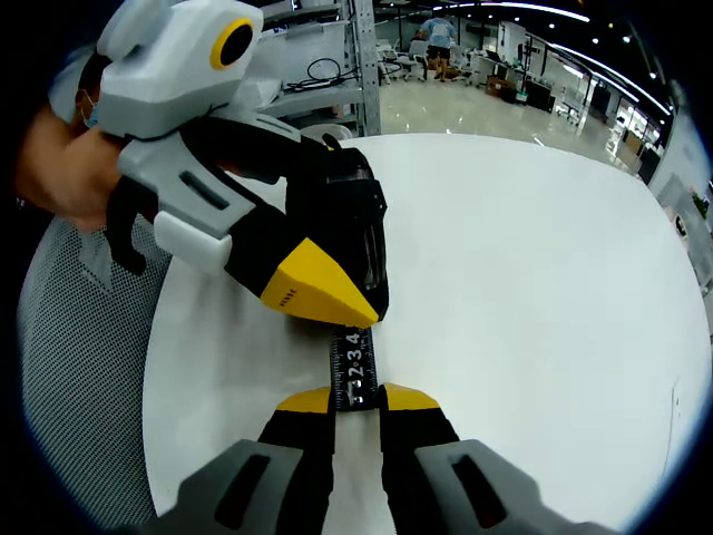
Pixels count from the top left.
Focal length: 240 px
**Where along the depth axis is the point at [431, 388], counting from the camera? Measure in inches. Reply in plain English.**
4.8 inches from the camera.

**How much farther away does the point at [375, 338] sit than the point at [194, 105]? Measure in inches. Reply in plain English.**
by 2.7 inches

**How much further from the lens than the point at [448, 144] is the point at [462, 91]? Measure in inches. Reply in plain English.**
I'd say 94.5 inches.

**Find the depth of the point at [218, 313]. Measure in inches. Reply in plain English.**
Depth: 6.2 inches.

**distance camera the point at [218, 356]
Measure in inches. Reply in plain English.**
It's about 5.5 inches away.

**If you measured straight from the point at [431, 388] to the point at [448, 144] with a ruler, what would you get? Measure in inches. Reply in plain English.**
Around 11.3 inches.

**distance the point at [462, 91] and the point at [218, 356]
Measure in inches. Reply in plain English.**
I'd say 170.2 inches.

